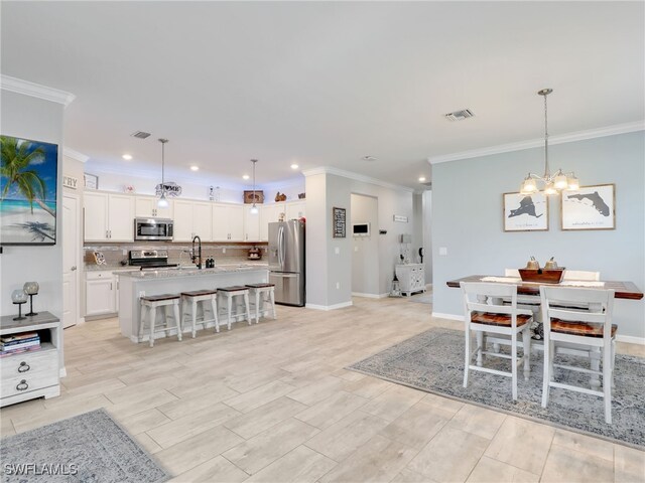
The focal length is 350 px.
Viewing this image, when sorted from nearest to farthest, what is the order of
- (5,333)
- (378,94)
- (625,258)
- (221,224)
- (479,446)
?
(479,446), (5,333), (378,94), (625,258), (221,224)

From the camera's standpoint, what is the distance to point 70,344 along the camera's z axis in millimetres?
4379

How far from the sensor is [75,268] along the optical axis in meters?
5.42

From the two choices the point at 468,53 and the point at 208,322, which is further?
the point at 208,322

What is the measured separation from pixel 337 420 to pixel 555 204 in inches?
170

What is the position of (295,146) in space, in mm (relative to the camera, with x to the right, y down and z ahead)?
(-403, -1436, 5219)

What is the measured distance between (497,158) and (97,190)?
22.0 ft

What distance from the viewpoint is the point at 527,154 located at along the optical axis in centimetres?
505

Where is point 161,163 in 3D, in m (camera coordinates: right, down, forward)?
(-2.94, -1.43, 6.33)

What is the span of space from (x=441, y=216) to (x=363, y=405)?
13.1 ft

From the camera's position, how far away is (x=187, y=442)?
2215mm

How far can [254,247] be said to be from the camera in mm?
8914

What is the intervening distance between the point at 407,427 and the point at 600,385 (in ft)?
6.27

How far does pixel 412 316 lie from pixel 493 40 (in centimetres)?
447

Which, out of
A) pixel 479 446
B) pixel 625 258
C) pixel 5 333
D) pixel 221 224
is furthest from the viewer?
pixel 221 224

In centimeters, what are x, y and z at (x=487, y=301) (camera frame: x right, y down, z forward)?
(181, 66, 380)

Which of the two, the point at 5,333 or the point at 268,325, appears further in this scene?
the point at 268,325

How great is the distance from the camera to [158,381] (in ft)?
10.5

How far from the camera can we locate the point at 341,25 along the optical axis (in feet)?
7.76

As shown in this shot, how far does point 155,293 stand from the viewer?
4.74 m

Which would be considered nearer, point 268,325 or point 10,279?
point 10,279

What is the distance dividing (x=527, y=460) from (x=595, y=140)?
4387mm

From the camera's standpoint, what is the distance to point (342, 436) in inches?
89.7
